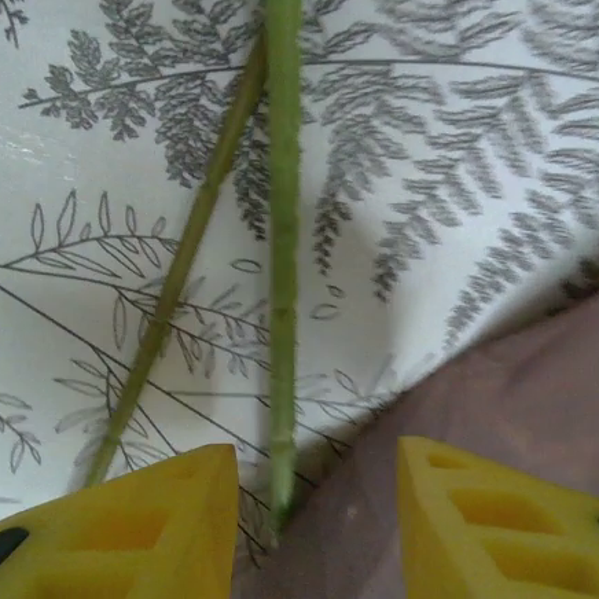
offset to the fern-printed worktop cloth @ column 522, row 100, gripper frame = Right by 3.5 centimetres; up by 5.9 centimetres; forward by 2.3 centimetres
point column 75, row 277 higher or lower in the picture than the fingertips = Higher
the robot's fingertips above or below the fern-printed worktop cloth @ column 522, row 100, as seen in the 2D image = Below
